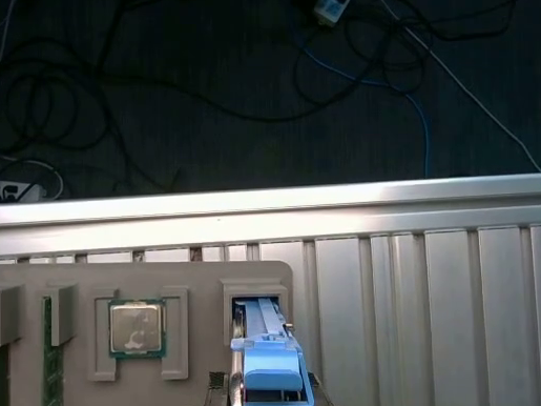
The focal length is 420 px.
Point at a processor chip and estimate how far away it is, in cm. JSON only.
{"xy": [136, 320], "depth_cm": 26.7}
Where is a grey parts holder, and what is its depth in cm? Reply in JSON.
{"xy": [105, 389], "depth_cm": 27.6}
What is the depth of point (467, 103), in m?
1.140
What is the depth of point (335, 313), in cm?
29.2
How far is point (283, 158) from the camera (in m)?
1.126
